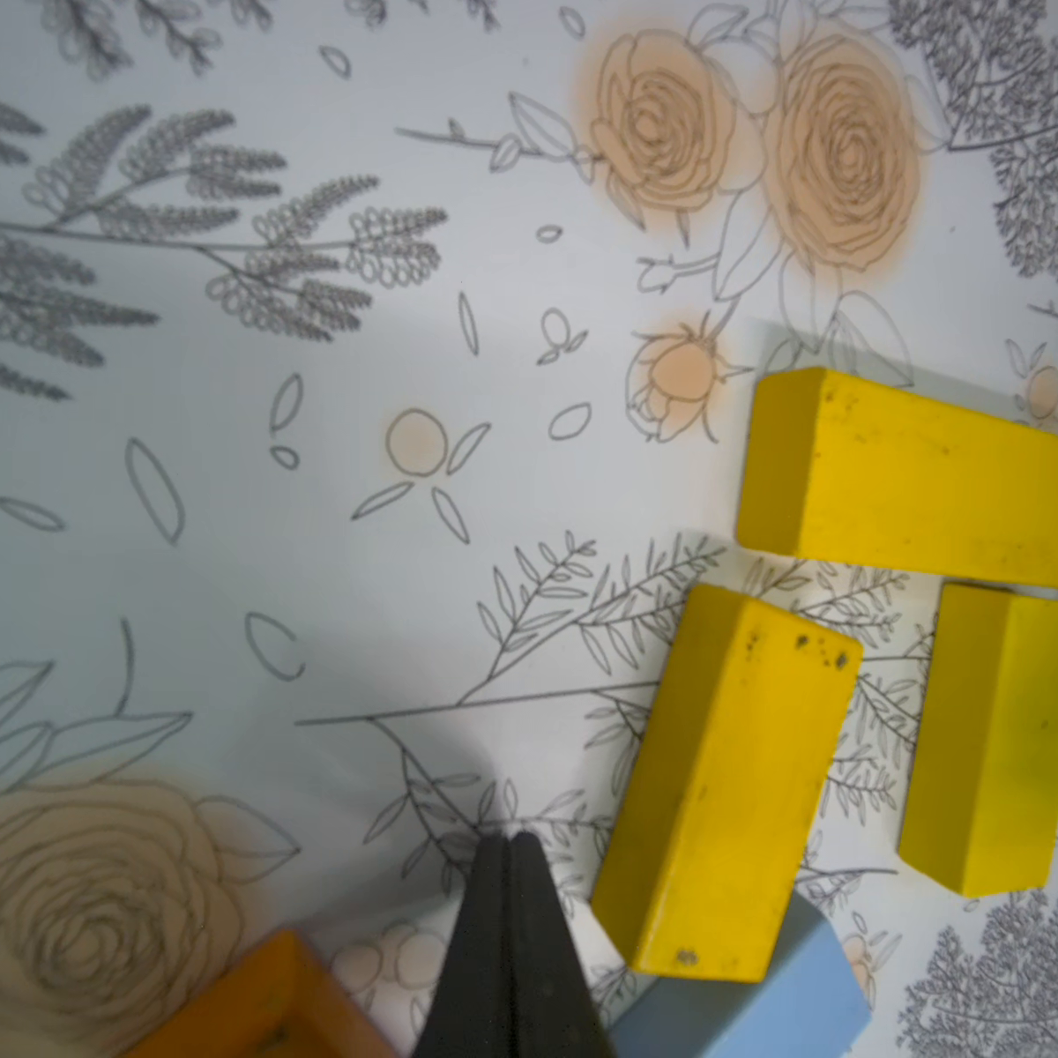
Query: I'm curious how wide the long yellow block at [758, 681] is. (Unit: cm) A rough figure will do. Reply in plain English.
Result: From the image, the width of the long yellow block at [758, 681] is estimated at 3 centimetres.
